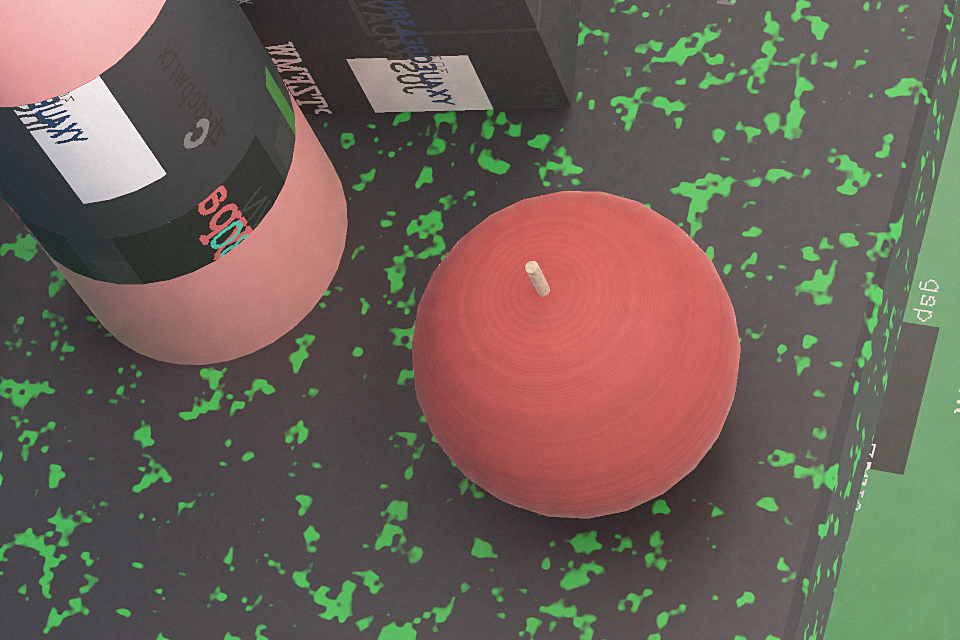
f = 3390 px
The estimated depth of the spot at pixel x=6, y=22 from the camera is 0.586 m.
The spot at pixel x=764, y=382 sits 0.679 m from the camera.
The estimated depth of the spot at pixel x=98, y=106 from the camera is 0.615 m.
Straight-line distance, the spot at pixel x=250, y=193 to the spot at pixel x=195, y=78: 0.042 m.
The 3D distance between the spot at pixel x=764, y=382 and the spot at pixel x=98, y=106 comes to 0.151 m.
